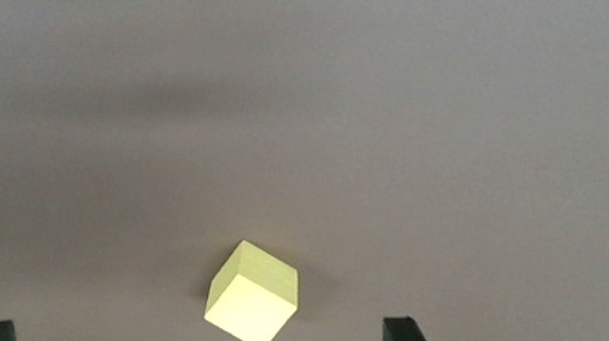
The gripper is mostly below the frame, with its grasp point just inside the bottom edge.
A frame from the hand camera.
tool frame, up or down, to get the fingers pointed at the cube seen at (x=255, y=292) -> Down.
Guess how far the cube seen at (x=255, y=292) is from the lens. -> 55.5 cm.
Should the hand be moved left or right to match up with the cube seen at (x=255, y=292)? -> Right.
